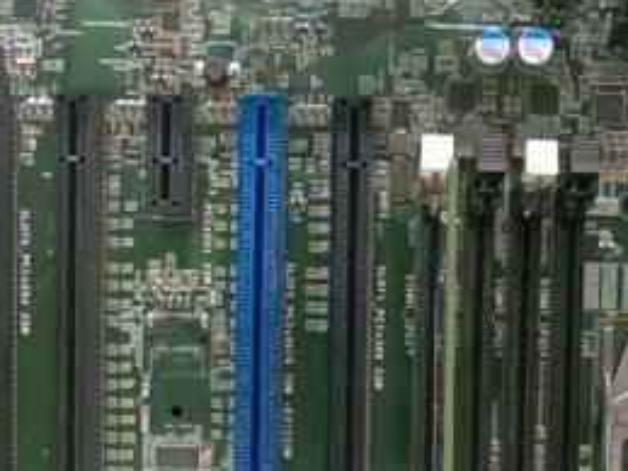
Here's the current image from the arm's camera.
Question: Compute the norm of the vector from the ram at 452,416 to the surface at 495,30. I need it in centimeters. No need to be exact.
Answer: 9 centimeters

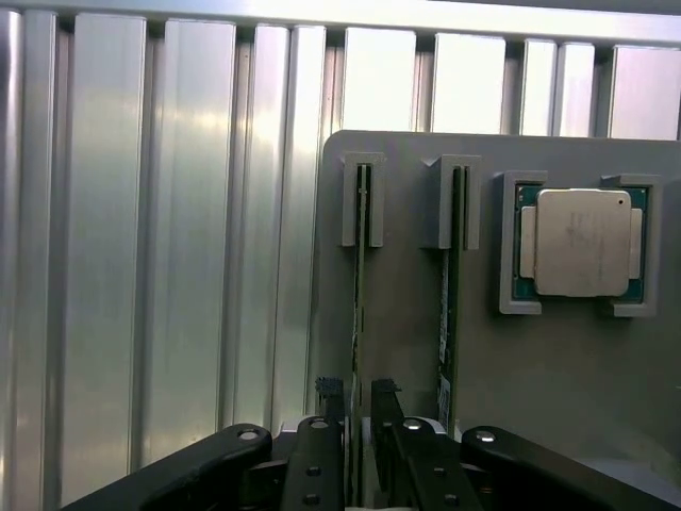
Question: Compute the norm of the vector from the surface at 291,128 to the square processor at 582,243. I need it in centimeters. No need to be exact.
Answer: 13 centimeters

